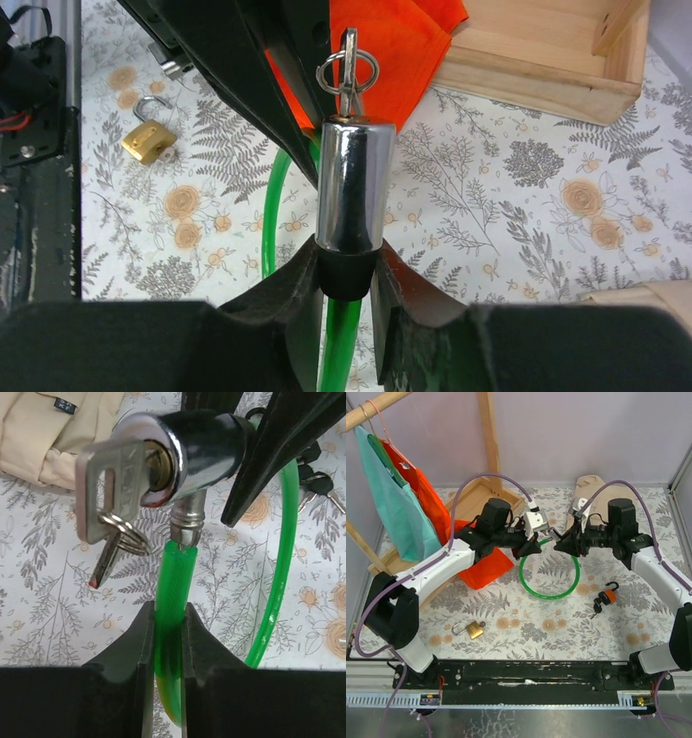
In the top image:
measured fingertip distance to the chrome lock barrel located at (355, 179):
5.5 centimetres
